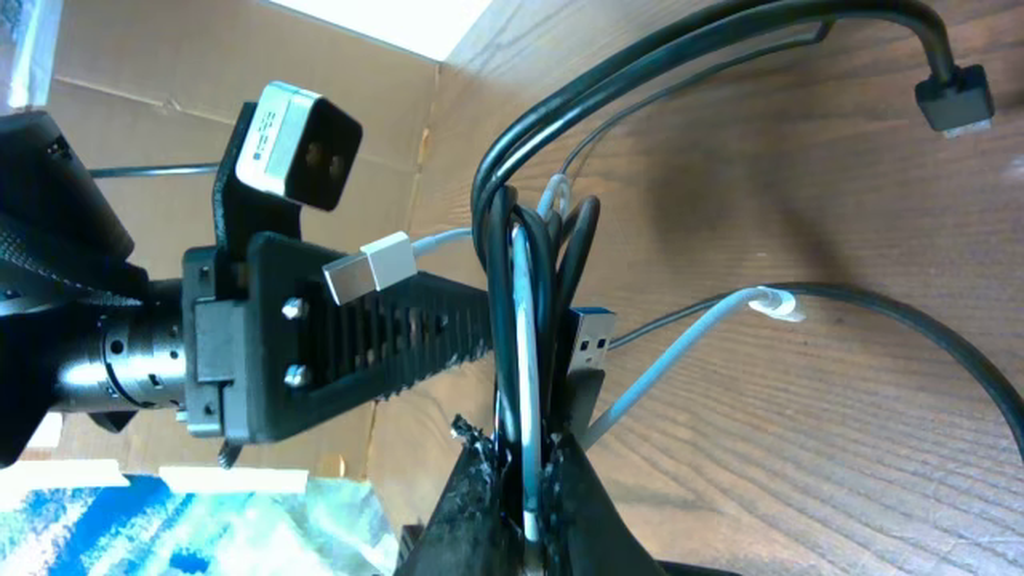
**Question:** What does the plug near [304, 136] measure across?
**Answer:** around 4.4 cm

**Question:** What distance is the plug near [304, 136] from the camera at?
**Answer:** around 19.4 cm

